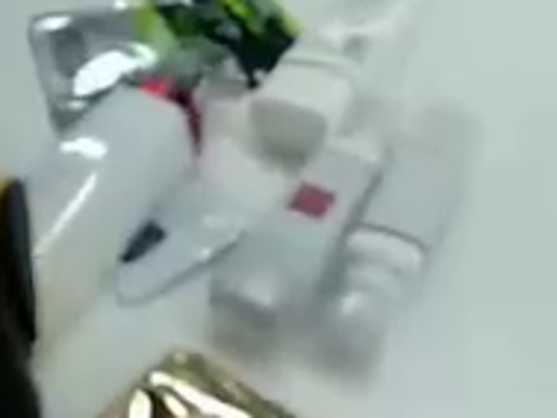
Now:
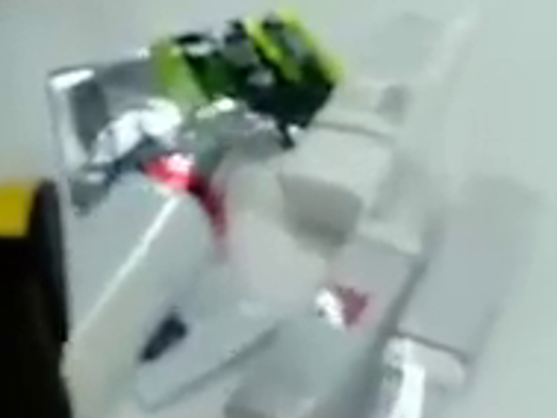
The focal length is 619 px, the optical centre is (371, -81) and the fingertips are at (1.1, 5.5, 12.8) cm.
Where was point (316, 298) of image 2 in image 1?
[286, 202]
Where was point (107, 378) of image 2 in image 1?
[86, 278]
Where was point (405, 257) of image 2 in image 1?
[367, 166]
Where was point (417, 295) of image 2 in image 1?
[378, 197]
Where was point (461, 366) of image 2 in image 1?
[418, 252]
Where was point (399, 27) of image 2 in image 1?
out of view
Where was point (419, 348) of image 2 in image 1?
[381, 238]
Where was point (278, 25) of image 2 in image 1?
out of view
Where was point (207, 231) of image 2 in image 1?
[186, 149]
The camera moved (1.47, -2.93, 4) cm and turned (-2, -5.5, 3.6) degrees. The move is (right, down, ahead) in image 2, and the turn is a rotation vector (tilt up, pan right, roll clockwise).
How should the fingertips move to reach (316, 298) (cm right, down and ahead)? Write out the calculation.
Match in image 1: (286, 202)
Lens distortion: too large to triangulate
Depth by eye ≈ 17.6 cm
Right of the camera ≈ -1.8 cm
Down from the camera ≈ 12.6 cm
From the fingertips = (right, down, depth) - fingertips = (-1.8, 12.6, 17.6) - (1.1, 5.5, 12.8) = (-2.9, 7.1, 4.8) cm
Would the fingertips close on that exact spot? no
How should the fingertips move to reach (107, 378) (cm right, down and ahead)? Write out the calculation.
Match in image 1: (86, 278)
Lens distortion: too large to triangulate
Depth by eye ≈ 15.0 cm
Right of the camera ≈ -8.8 cm
Down from the camera ≈ 15.4 cm
From the fingertips = (right, down, depth) - fingertips = (-8.8, 15.4, 15.0) - (1.1, 5.5, 12.8) = (-9.9, 9.9, 2.2) cm
Would the fingertips close on that exact spot? no
